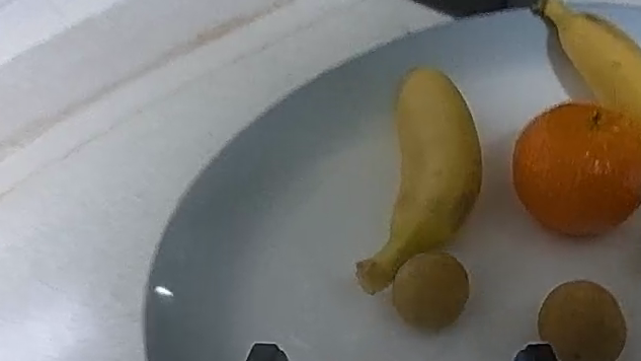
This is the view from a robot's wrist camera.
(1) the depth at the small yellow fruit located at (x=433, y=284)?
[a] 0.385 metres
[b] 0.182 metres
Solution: b
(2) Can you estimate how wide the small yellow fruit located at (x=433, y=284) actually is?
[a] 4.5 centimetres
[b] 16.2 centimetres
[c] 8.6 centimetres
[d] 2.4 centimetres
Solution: d
